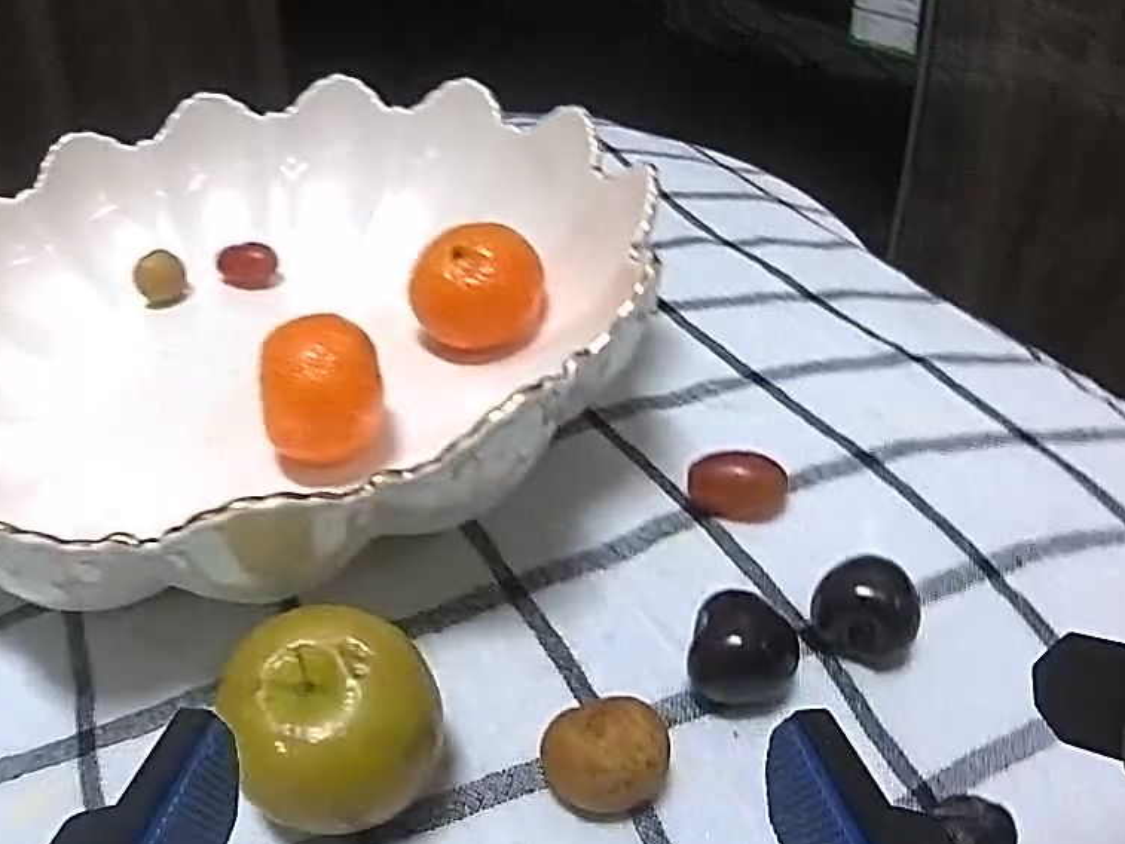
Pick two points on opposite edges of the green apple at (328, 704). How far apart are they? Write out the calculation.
Real size: about 4.6 cm
Edges: (297, 610), (368, 826)
Size in pixels = sqrt((368 - 297)^2 + (826 - 610)^2) = 227 px
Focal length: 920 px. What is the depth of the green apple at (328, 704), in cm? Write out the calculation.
Depth = focal length * real size / size in pixels = 920 * 4.6 / 227 = 18.6 cm
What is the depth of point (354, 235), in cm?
37.4
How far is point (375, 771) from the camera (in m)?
0.169
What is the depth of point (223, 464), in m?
0.278
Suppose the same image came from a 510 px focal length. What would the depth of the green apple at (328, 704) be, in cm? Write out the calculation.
Depth = focal length * real size / size in pixels = 510 * 4.6 / 227 = 10.3 cm
